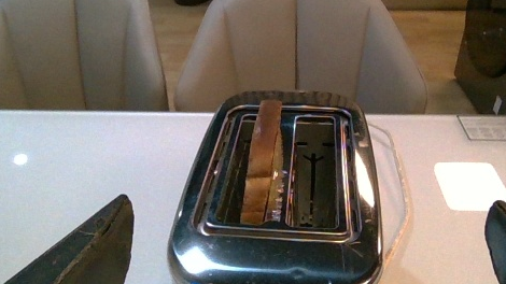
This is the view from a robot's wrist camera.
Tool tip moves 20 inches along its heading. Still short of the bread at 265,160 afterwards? no
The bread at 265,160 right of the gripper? no
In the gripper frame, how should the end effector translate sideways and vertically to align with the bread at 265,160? 0.6 inches left, 5.0 inches down
